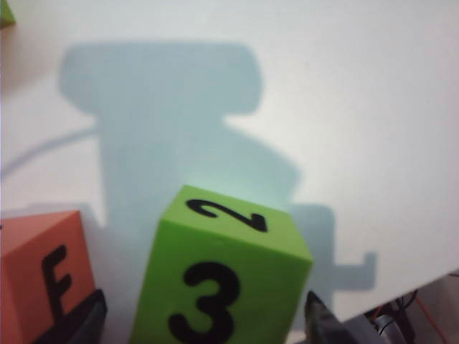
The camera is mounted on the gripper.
Someone named the side of the lime-green block at <230, 263> that the orange block at <46, 274> is on and got it wrong. Which side did they name, left or right?
right
Which side of centre, left or right, is the only one the orange block at <46, 274> is absent from?
right
